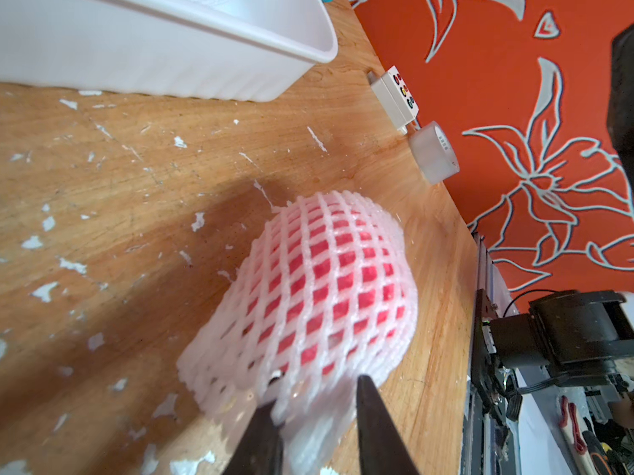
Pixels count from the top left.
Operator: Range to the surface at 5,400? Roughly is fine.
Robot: 3 inches
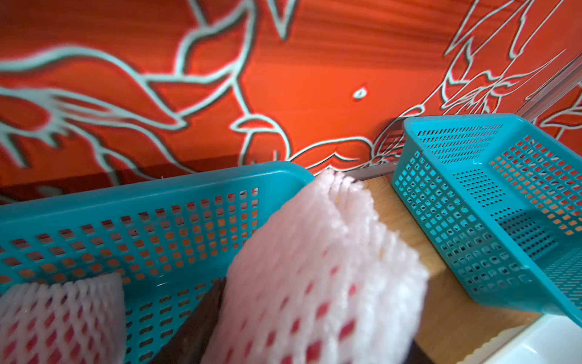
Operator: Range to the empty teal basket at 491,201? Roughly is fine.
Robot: 16 inches
